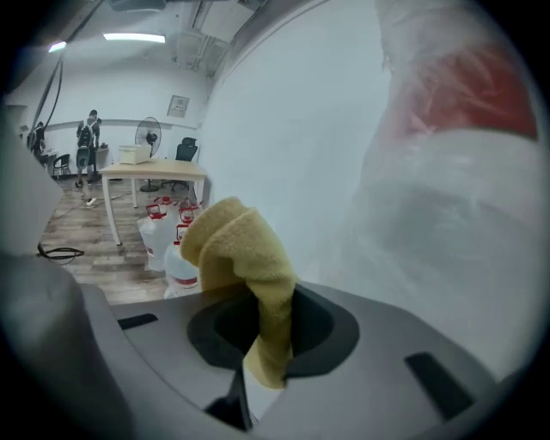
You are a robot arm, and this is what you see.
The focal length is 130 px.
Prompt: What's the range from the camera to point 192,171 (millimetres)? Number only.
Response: 1125

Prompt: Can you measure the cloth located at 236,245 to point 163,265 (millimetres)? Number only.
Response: 1236

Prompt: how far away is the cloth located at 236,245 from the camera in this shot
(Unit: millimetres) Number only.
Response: 76

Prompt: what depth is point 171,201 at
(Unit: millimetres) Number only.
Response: 1025

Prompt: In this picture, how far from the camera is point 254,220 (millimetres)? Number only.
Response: 83

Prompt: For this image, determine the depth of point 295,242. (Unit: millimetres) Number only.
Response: 386

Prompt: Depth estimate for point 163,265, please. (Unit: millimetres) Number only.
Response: 835

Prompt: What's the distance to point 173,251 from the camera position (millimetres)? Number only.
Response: 632

